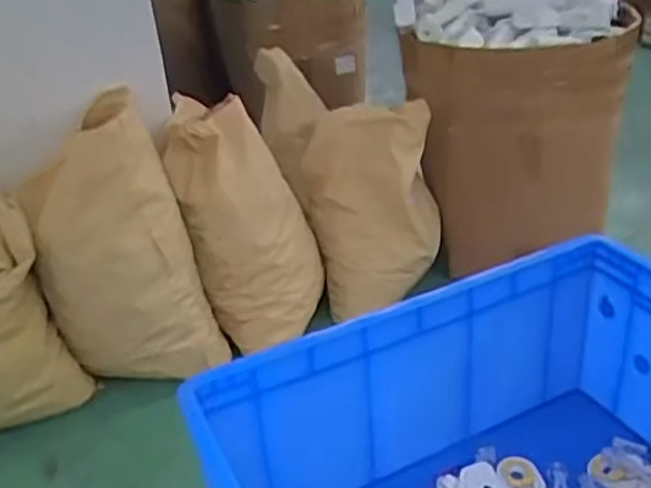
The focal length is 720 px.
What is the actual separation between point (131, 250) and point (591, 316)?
101.9cm

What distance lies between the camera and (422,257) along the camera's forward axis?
1.725 metres

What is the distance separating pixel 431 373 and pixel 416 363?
2.9 centimetres

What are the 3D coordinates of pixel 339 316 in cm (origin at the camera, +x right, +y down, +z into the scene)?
(3.8, 19.2, 192.8)

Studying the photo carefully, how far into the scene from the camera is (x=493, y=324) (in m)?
0.815

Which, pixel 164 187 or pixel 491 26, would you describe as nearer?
pixel 491 26

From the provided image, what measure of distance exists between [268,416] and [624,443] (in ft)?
1.397

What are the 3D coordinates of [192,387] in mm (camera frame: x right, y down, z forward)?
(-122, 132, 673)

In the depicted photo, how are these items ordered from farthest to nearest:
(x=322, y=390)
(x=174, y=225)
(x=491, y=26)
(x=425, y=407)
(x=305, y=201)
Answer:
(x=305, y=201) → (x=174, y=225) → (x=491, y=26) → (x=425, y=407) → (x=322, y=390)

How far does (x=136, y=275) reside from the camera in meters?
1.581

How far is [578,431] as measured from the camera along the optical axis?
918 mm

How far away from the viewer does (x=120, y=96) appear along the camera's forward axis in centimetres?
177.3

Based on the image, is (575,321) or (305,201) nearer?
(575,321)

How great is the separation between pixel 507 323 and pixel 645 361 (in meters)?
0.158

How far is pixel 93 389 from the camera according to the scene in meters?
1.699

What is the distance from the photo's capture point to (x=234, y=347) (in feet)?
5.906

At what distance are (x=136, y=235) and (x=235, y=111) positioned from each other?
0.447m

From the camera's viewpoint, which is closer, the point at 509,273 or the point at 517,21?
the point at 509,273

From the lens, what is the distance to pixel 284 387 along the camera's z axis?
72.5 cm

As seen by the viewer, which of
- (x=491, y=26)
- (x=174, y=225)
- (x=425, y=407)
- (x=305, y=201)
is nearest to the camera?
(x=425, y=407)

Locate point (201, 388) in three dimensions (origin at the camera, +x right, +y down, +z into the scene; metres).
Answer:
(-0.114, 0.133, 0.673)

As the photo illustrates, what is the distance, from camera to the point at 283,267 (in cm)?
170.2

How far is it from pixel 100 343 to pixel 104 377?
120mm
